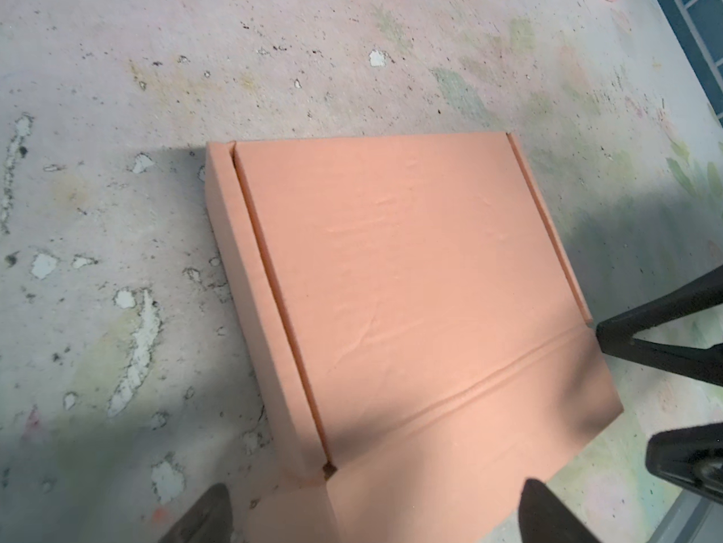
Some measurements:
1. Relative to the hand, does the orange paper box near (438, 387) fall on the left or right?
right
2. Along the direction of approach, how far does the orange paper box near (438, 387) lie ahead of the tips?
about 4.4 cm
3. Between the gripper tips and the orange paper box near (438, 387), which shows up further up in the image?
the orange paper box near (438, 387)
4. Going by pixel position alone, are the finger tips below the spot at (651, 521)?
no
